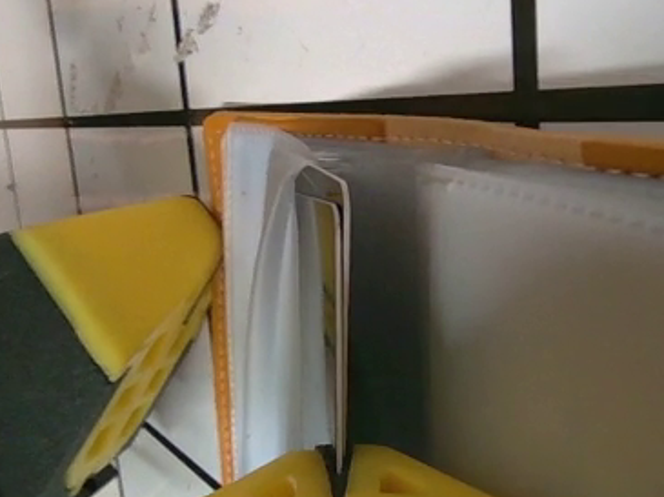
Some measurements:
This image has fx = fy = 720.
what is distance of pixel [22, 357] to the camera Looks like 13.8 cm.
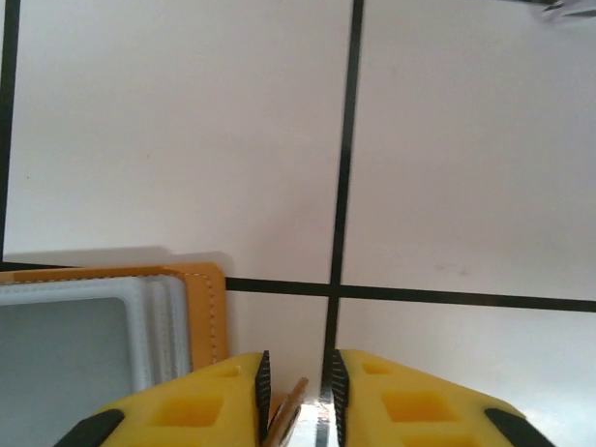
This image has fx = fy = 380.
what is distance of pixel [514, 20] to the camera Looks like 12.6 cm.
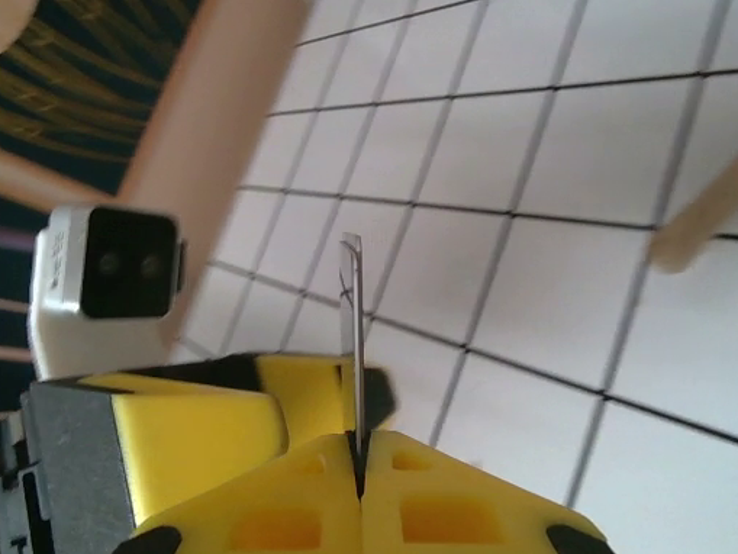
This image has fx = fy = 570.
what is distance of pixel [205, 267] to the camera Looks like 70.6 cm.
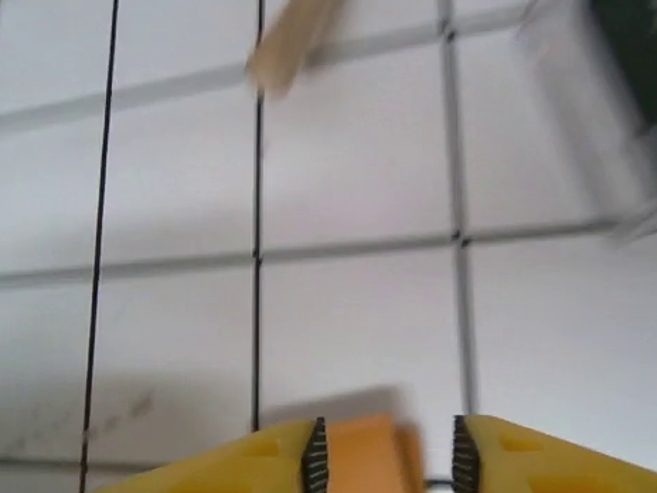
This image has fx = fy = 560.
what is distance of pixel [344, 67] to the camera Looks like 27.6 cm.
